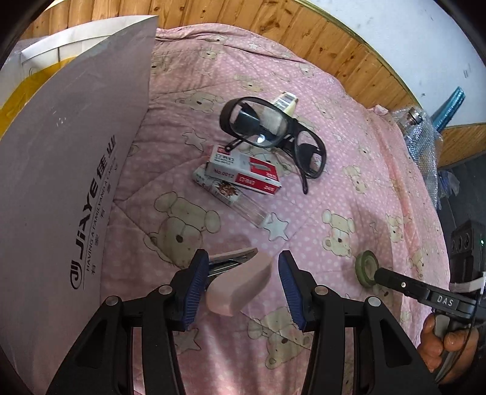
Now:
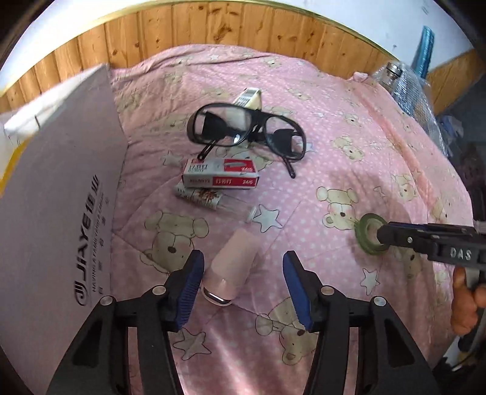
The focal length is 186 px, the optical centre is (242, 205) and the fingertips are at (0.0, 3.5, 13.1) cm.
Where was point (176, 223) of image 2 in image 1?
[189, 211]
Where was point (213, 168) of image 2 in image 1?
[239, 164]
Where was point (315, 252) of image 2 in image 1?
[311, 270]
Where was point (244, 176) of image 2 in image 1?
[268, 182]
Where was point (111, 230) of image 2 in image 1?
[113, 199]
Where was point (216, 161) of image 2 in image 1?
[242, 157]
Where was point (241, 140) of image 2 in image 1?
[270, 143]
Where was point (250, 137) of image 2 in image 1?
[279, 143]
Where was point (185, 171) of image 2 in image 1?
[211, 159]
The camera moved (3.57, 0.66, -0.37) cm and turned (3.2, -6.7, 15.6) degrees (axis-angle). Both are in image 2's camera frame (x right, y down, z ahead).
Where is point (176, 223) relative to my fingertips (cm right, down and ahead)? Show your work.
In image 1: (189, 211)
Lens distortion: small
Corrected for the turn = (189, 211) rotated by (-3.2, 6.7, -15.6) degrees = (216, 232)
Disparity in x = 216 - 176 = 40 px
Pixels from centre = 216 - 242 = -26 px
Depth = (focal length · move right - pixels from centre · move ahead) / disparity = (186 · 3.57 - (-26) · (-0.37)) / 40 = (664.02 - 9.62) / 40 = 654.4 / 40 = 16.4 cm
Right of the camera ≈ -6.1 cm
Down from the camera ≈ 1.6 cm
Offset = (right, down, depth) - fingertips = (-6.1, 1.6, 16.4) - (0.0, 3.5, 13.1) = (-6.1, -1.9, 3.3) cm
Would closing now pinch that exact spot? no
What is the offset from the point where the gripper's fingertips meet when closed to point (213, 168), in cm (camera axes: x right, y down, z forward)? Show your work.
In image 1: (239, 164)
Lens distortion: small
Corrected for the turn = (239, 164) rotated by (-3.2, 6.7, -15.6) degrees = (251, 174)
Disparity in x = 251 - 213 = 38 px
Pixels from centre = 251 - 242 = 9 px
Depth = (focal length · move right - pixels from centre · move ahead) / disparity = (186 · 3.57 - 9 · (-0.37)) / 38 = (664.02 - (-3.33)) / 38 = 667.35 / 38 = 17.6 cm
Right of the camera = (x - centre x) · depth / focal length = (213 - 242) · 17.6 / 186 = -2.7 cm
Down from the camera = (y - centre y) · depth / focal length = (168 - 205) · 17.6 / 186 = -3.5 cm
Offset = (right, down, depth) - fingertips = (-2.7, -3.5, 17.6) - (0.0, 3.5, 13.1) = (-2.7, -7.0, 4.5) cm
Would closing now pinch that exact spot? no
